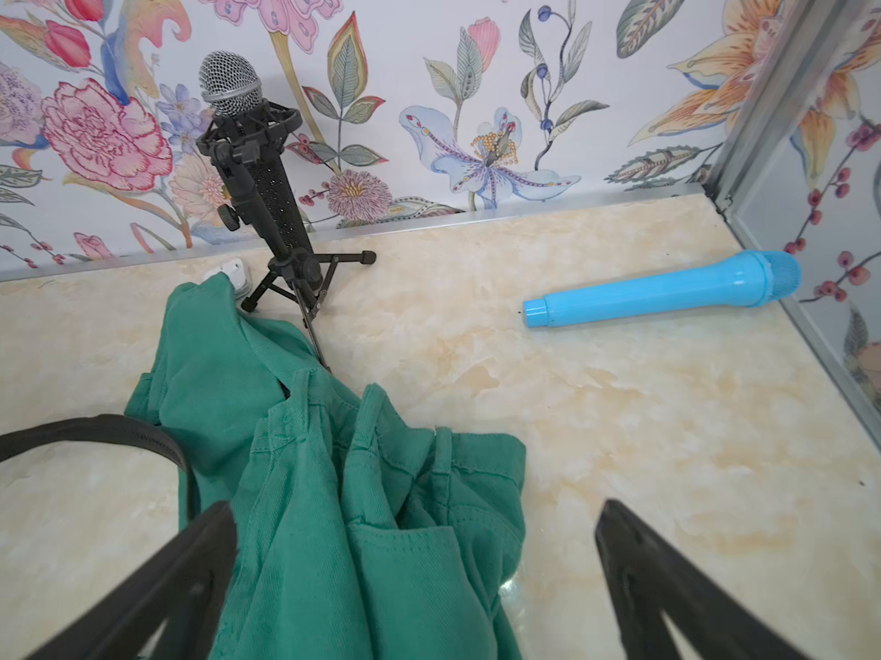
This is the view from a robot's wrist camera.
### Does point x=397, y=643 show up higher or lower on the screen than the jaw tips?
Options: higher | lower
lower

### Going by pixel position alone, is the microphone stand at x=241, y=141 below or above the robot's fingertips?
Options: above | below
above

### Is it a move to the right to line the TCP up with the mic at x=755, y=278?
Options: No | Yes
Yes

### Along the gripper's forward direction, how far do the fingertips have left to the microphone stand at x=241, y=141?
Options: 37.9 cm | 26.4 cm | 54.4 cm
26.4 cm

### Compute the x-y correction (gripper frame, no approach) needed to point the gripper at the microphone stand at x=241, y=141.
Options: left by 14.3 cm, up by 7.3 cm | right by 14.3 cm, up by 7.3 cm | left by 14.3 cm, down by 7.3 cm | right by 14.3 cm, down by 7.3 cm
left by 14.3 cm, up by 7.3 cm

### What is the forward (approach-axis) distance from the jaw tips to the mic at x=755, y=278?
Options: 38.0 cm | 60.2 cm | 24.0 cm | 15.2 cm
24.0 cm

